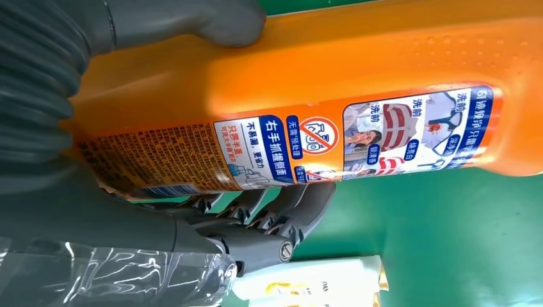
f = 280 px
How far away does the spot at pixel <333, 89> sit from the point where this was shot? (in inches)
4.1
Is the orange bottle at <358, 71> less than 9 in from the camera? Yes or no?
yes
depth of the spot at pixel <190, 75>
(in inches)
4.3
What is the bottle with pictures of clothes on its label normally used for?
It is normally used for cleaning clothes.
what is distance of the spot at pixel <343, 42> to the camera
(in inches)
4.0
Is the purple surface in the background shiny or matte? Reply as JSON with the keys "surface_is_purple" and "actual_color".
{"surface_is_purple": false, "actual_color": "green"}
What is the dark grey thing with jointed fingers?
A robot hand
